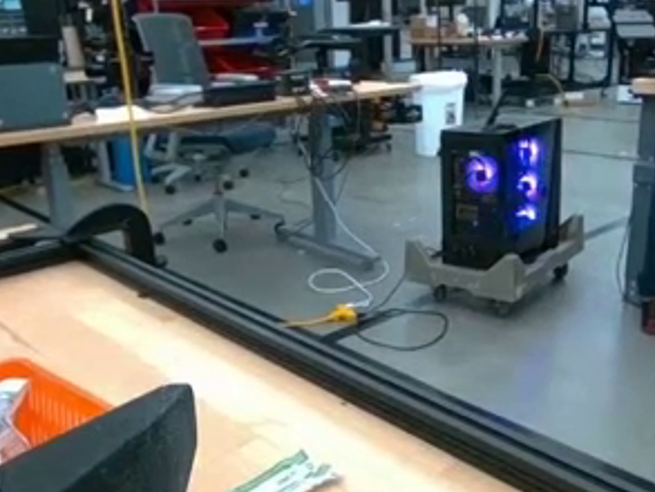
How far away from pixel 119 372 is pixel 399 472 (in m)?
0.240

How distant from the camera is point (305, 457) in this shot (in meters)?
0.408

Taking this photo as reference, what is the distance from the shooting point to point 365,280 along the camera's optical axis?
2746mm

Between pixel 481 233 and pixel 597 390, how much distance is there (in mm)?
747

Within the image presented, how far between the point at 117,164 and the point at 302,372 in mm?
3034

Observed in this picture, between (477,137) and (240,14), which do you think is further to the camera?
(240,14)

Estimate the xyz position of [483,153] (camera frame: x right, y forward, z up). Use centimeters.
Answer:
(51.6, 235.8, 30.2)

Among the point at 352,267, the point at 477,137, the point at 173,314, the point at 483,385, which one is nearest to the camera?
the point at 173,314

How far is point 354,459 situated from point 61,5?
13.028 ft

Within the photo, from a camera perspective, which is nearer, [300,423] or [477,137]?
[300,423]

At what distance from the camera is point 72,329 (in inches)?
24.58

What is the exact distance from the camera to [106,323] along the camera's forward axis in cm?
63.2

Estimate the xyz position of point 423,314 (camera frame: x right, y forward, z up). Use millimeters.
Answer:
(329, 2424, -233)

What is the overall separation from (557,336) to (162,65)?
5.699 feet

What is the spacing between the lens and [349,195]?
3.942 metres

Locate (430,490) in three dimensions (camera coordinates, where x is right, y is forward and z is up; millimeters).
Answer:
(55, 377, -131)

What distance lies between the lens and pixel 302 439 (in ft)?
1.436

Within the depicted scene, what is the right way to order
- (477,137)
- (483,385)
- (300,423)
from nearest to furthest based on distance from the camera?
(300,423) → (483,385) → (477,137)

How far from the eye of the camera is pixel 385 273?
2819 mm

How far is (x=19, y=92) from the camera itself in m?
2.077

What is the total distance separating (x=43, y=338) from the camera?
60.5 centimetres

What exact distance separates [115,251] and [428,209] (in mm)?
2945

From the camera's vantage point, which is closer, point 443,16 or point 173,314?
point 173,314
